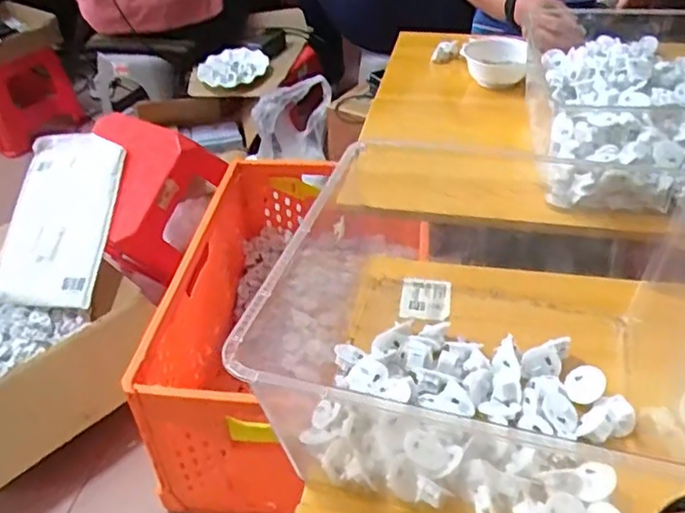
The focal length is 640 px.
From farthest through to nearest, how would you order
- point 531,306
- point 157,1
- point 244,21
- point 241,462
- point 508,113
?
point 244,21, point 157,1, point 508,113, point 241,462, point 531,306

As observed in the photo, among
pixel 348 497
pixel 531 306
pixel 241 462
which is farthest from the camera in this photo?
pixel 241 462

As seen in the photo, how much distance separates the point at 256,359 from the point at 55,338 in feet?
1.19

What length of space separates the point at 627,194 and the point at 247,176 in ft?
2.47

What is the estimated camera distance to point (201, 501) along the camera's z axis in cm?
98.0

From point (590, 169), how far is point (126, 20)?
1247mm

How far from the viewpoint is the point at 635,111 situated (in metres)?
0.73

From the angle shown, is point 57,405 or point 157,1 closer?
point 57,405

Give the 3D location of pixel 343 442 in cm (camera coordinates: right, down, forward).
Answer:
(0.1, 14.2, 48.8)

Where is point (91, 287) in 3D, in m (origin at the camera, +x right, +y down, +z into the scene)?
(-0.453, 0.056, 1.155)

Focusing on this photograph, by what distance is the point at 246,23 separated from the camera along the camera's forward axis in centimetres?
182.6

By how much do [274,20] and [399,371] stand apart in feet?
4.86

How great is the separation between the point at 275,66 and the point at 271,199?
503 millimetres

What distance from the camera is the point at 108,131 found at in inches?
48.41

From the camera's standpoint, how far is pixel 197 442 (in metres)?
0.89

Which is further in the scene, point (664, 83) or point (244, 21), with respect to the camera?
point (244, 21)

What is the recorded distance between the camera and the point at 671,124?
0.73 m

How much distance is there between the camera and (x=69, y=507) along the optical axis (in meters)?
1.05

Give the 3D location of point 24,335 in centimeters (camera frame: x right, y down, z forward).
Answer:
(-56.1, 14.0, 112.6)

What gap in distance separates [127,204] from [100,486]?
507mm

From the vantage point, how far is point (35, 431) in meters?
1.19

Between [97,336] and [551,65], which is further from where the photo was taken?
[97,336]

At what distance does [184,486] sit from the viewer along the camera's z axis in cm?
94.1
